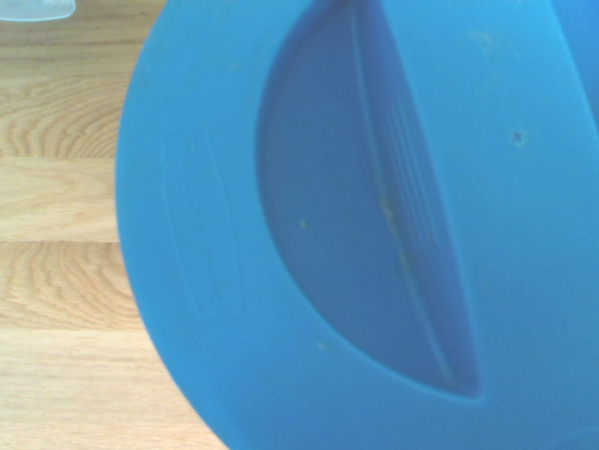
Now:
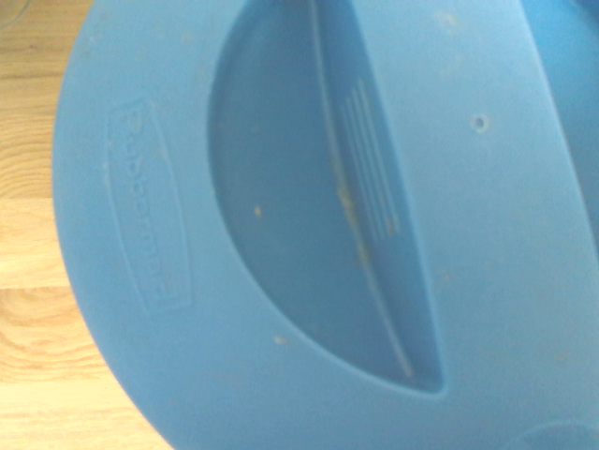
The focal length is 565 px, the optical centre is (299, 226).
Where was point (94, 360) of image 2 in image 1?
hidden
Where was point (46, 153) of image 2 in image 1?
hidden
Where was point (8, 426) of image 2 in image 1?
[116, 369]
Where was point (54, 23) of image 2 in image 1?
out of view
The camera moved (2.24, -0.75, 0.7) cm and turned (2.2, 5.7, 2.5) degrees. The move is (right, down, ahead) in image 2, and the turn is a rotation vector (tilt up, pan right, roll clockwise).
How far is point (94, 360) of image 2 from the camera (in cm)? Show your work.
Match in image 1: hidden, so can't triangulate
Depth ~ 31.6 cm
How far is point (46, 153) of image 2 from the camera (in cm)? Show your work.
Match in image 1: hidden, so can't triangulate
Depth ~ 33.5 cm
